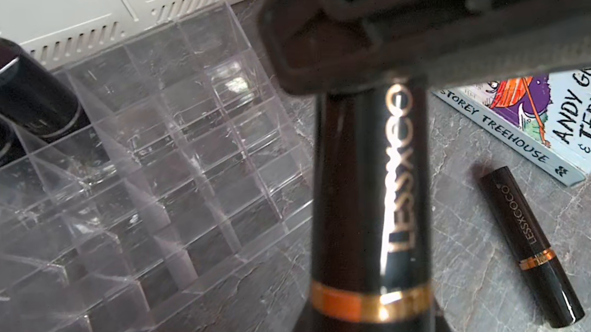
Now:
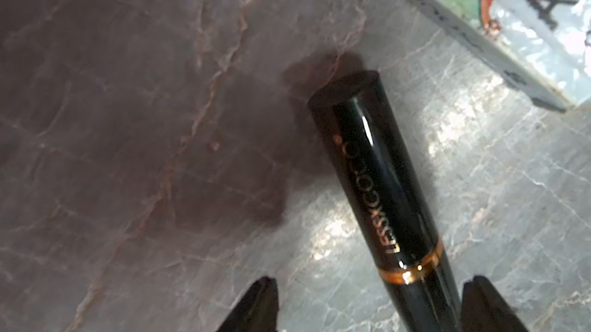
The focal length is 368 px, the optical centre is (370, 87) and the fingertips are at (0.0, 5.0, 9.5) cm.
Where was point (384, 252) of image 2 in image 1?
[527, 245]
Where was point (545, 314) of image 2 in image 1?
out of view
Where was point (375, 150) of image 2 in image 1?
[514, 192]
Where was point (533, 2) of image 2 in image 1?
[558, 134]
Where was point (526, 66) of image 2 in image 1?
[564, 159]
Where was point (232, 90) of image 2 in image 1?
[441, 181]
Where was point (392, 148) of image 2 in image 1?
[520, 196]
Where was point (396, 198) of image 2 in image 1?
[528, 218]
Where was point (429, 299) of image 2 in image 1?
[558, 277]
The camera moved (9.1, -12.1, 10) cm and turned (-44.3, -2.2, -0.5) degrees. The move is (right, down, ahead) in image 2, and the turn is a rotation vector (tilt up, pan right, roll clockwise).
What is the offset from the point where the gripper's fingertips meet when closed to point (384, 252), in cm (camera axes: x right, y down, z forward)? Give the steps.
Same point in image 1: (527, 245)
Lens distortion: small
Without the rotation = (527, 245) rotated by (44.3, 2.2, 0.5) degrees = (542, -53)
Parallax in y = -53 - 252 = -305 px
Pixels from centre = -53 - 87 = -140 px
Depth = (focal length × move down - pixels from centre × move ahead) / parallax = (368 × (-12.1) - (-140) × 10) / (-305) = (-4452.8 - (-1400)) / (-305) = -3052.8 / (-305) = 10.0 cm
Right of the camera ≈ 0.4 cm
Down from the camera ≈ 4.2 cm
From the fingertips = (right, down, depth) - fingertips = (0.4, 4.2, 10.0) - (0.0, 5.0, 9.5) = (0.4, -0.8, 0.5) cm
Between the fingers? maybe
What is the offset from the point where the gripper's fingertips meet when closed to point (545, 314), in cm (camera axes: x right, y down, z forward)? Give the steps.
Same point in image 1: out of view, so can't triangulate
Estimated depth ≈ 13.0 cm
Right of the camera ≈ 6.2 cm
Down from the camera ≈ 7.5 cm
From the fingertips = (right, down, depth) - fingertips = (6.2, 7.5, 13.0) - (0.0, 5.0, 9.5) = (6.2, 2.5, 3.5) cm
Between the fingers? no
